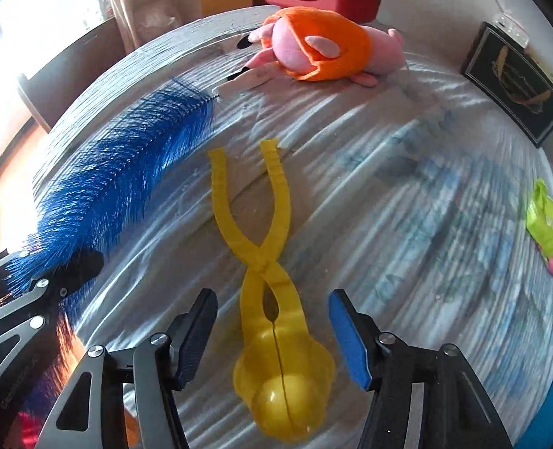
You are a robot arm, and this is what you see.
Estimate how far from the lens the striped bed sheet at pixel (408, 201) is. Report lengths in mm. Answer in JSON. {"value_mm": 167}
Please report the distance between the lens and the yellow snowball clamp at pixel (281, 388). Report lengths in mm. Answer in JSON. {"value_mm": 80}
How much distance separates the camera from pixel (234, 148) (mm)? Answer in JSON. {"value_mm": 179}
